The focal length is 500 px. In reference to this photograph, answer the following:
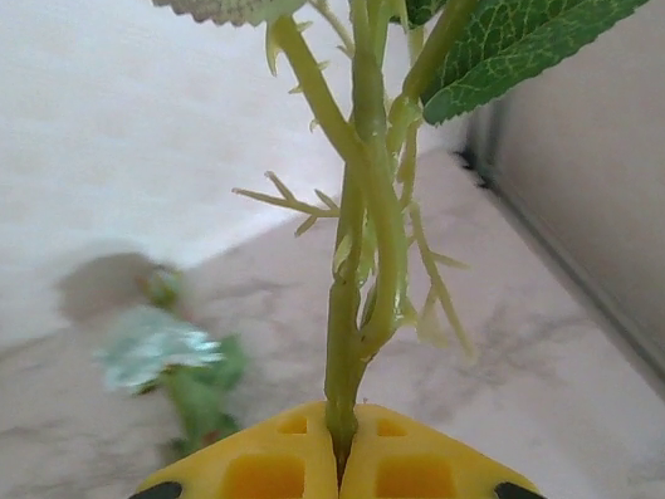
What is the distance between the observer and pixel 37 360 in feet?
1.548

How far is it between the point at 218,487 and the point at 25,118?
320mm

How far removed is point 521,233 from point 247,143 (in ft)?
0.891

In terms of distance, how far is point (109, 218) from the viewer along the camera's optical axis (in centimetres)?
40.4

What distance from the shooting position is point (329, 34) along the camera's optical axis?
0.367 meters

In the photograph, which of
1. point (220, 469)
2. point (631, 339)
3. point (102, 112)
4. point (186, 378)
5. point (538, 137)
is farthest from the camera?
point (538, 137)

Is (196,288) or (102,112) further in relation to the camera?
(196,288)

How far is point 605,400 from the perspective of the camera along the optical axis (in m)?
0.388

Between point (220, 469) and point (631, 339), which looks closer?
point (220, 469)

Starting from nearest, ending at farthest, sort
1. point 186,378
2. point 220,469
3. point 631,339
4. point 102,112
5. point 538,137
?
point 220,469
point 102,112
point 186,378
point 631,339
point 538,137

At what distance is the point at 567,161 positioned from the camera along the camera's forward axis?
0.433 m

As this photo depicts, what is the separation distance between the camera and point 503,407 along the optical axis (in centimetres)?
39.5

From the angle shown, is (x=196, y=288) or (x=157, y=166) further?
(x=196, y=288)

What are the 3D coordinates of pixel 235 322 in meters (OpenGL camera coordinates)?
(-0.091, -0.068, -0.465)

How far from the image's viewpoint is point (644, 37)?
0.309 m

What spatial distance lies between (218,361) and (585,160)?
352 mm

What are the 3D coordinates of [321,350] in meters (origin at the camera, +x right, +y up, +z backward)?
(-0.010, -0.089, -0.441)

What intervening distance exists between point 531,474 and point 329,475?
0.364m

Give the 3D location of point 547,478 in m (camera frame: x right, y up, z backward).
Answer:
(0.160, -0.170, -0.366)

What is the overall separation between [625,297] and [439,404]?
0.194 metres

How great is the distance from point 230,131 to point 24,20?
156 mm

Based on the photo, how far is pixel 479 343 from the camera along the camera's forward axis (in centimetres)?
42.5

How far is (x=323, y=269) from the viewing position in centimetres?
48.2
